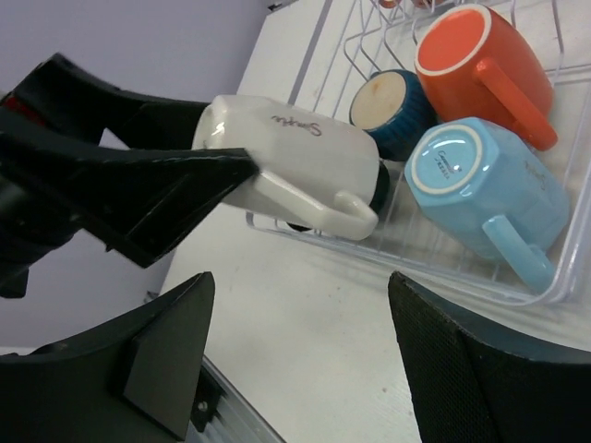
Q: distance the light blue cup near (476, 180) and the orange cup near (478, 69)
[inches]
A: 3.5 inches.
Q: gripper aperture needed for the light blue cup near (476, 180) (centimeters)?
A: 7.1 centimeters.
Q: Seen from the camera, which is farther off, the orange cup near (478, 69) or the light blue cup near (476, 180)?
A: The orange cup.
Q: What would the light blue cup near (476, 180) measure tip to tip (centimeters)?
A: 11.1 centimeters.
